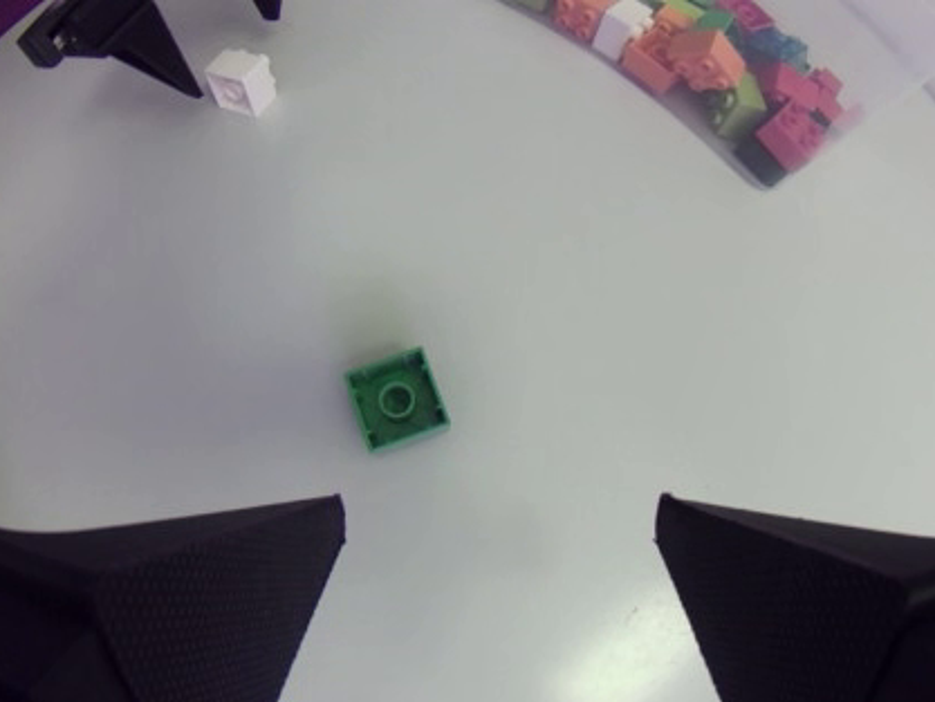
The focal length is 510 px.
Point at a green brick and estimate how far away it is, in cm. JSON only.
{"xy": [400, 407], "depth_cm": 19.3}
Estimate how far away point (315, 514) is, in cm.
8.8
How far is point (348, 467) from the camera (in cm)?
19.7
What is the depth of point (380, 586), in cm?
18.8
